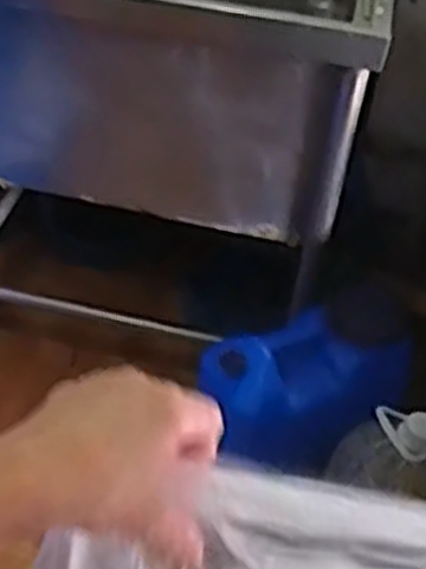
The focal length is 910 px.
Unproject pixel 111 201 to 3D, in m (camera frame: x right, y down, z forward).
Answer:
(-0.182, -0.150, 1.620)

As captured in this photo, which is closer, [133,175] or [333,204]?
[333,204]

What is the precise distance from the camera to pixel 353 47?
48.31 inches

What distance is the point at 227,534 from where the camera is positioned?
44.6cm

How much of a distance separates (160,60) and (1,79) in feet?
0.89

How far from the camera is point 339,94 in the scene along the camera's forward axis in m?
1.30

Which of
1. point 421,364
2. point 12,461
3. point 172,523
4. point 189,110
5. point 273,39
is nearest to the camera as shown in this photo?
point 12,461

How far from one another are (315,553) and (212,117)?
1086 mm

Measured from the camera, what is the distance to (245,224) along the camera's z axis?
154.8 cm

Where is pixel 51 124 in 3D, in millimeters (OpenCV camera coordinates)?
(-279, -276, 1539)

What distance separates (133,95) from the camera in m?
1.47

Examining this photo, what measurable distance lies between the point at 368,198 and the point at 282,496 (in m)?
1.54

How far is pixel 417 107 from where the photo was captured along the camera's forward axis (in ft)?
6.03

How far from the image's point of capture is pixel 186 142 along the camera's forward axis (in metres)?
1.51

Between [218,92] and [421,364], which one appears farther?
[421,364]

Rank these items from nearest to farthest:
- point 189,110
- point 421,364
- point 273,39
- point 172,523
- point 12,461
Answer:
point 12,461, point 172,523, point 273,39, point 189,110, point 421,364

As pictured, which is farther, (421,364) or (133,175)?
(421,364)

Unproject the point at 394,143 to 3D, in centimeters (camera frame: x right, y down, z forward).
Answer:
(37.8, -29.5, 188.5)

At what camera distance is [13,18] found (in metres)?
1.38

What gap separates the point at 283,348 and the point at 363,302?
0.604 feet

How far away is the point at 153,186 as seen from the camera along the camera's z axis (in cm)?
158.6

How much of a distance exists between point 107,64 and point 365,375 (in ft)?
2.15

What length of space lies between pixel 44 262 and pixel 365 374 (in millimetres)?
959
